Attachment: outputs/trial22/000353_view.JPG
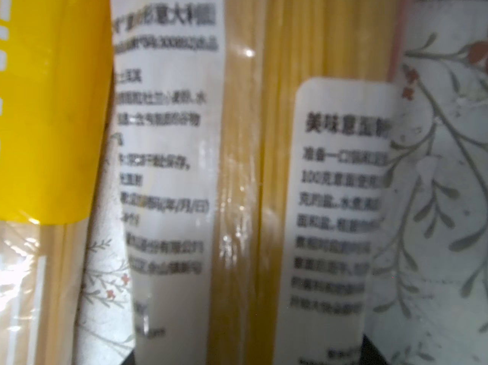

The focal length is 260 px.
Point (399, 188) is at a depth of 84 millimeters.
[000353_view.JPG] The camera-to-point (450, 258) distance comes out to 85 millimeters.
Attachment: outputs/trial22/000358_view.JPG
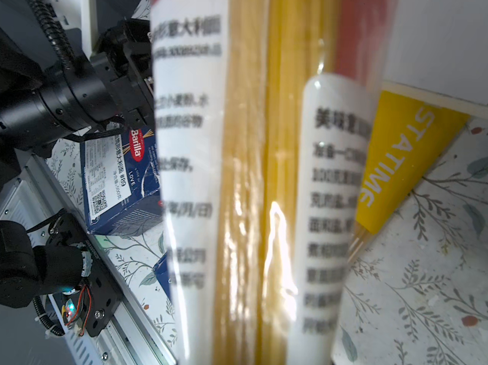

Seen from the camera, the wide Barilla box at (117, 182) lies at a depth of 310 millimeters.
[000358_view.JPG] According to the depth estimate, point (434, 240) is 219 millimeters from the camera.
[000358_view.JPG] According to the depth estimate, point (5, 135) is 231 millimeters from the camera.
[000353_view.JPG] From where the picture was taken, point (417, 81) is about 79 millimeters away.
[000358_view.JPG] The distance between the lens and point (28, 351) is 434 millimeters.
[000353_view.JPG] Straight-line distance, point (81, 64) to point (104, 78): 9 millimeters.
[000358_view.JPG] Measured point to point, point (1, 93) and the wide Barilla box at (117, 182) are 125 millimeters apart.
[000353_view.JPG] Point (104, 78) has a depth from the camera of 91 millimeters.
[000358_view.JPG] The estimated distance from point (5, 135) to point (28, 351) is 382 millimeters.
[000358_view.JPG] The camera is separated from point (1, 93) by 220 millimeters.
